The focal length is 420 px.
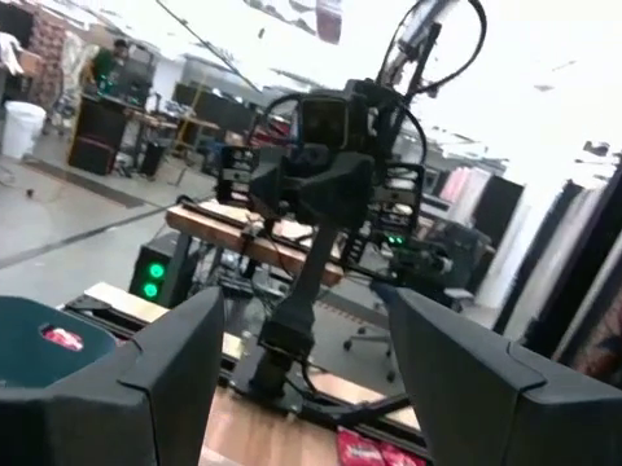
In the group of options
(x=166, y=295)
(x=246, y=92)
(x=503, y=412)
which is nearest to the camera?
(x=503, y=412)

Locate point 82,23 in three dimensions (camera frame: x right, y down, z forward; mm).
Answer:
(-2726, -2502, 4758)

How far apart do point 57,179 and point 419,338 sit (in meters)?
5.208

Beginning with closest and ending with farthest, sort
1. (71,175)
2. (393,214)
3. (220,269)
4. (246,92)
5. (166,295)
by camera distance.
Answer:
(393,214) < (166,295) < (220,269) < (71,175) < (246,92)

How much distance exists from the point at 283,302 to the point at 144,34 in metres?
5.522

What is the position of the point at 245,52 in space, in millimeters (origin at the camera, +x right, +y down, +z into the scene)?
(-833, -2290, 5260)

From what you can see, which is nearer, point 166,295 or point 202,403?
point 202,403

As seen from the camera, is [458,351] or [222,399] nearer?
[458,351]

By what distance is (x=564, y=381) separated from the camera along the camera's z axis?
0.214 ft

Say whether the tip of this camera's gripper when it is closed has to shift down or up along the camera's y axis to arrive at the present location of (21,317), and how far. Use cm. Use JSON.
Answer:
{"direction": "down", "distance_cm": 8.7}

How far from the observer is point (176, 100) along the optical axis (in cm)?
531.3

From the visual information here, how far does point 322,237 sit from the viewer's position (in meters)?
0.716

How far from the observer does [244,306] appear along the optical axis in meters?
2.909

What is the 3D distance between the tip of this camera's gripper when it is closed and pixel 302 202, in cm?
21.7

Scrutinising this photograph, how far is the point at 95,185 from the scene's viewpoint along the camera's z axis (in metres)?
4.700

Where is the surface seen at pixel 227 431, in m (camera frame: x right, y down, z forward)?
(-0.121, 0.289, 0.595)

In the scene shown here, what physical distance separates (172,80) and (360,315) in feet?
12.419

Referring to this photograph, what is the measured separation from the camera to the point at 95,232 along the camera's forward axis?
3.413 m

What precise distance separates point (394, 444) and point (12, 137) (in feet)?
17.098

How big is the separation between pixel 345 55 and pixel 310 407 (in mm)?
5233

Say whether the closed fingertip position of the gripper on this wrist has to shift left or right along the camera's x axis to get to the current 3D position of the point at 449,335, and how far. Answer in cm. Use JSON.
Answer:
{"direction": "right", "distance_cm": 2.5}

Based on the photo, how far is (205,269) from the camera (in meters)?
2.765

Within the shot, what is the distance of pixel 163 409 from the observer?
61 mm

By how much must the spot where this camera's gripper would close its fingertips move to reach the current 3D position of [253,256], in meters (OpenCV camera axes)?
(-0.240, 0.079, 1.606)

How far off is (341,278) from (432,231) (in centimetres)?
172.2

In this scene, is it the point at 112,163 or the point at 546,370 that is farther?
the point at 112,163

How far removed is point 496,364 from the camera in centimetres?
7.0
